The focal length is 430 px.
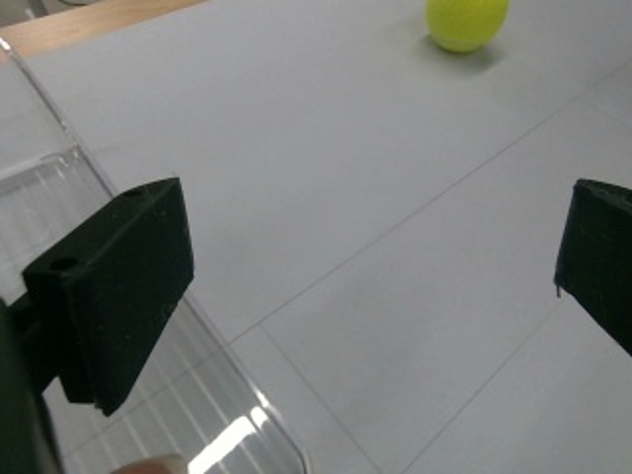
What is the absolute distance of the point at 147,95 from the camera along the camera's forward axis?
1.043ft

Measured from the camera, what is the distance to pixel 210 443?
178 mm

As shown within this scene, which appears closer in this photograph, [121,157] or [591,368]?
[591,368]

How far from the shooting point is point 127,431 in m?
0.180

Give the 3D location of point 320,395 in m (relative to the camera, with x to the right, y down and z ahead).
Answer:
(0.003, 0.070, 0.190)

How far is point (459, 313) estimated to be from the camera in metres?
0.215

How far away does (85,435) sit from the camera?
0.179m

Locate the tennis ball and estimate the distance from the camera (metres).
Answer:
[467, 22], 0.323 metres

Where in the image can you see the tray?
(18, 186)

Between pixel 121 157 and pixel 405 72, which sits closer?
pixel 121 157

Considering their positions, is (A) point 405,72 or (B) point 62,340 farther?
(A) point 405,72

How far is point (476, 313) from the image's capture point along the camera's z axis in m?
0.215

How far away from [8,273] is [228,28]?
0.264m

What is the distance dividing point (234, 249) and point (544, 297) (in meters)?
0.169

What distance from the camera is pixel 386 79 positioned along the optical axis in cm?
33.5

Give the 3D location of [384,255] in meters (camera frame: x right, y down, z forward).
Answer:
(0.038, 0.010, 0.235)

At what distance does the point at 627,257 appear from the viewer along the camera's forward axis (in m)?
0.073

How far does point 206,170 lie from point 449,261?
157 mm

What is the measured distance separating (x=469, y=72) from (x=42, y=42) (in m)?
0.377
